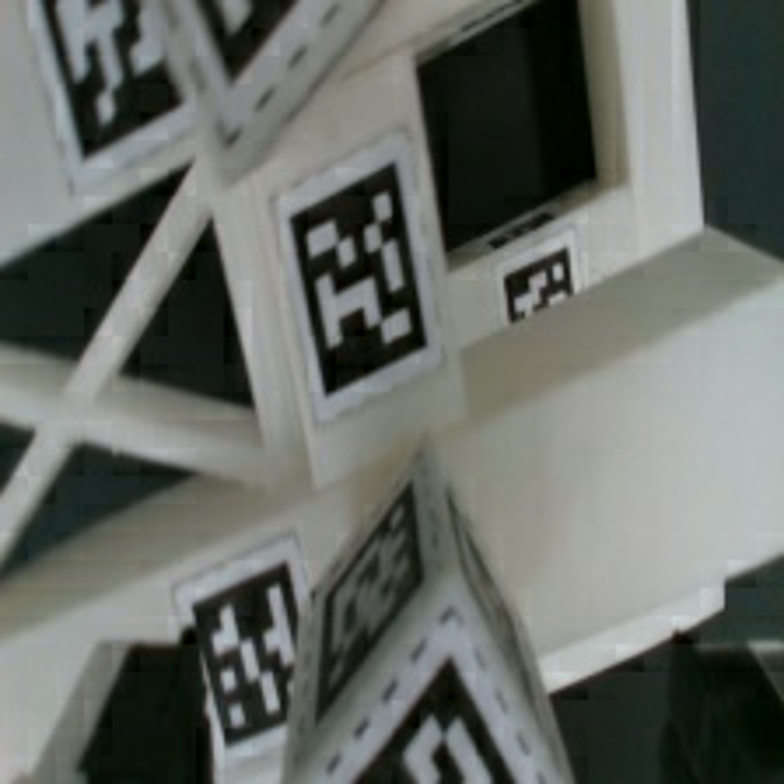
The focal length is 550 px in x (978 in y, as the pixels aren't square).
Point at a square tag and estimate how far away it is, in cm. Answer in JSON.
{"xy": [362, 288], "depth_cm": 10.4}
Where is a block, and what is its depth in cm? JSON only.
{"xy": [414, 666], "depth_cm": 7.4}
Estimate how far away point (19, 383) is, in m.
0.117
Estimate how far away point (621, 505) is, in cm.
10.9
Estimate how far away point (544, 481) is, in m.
0.108
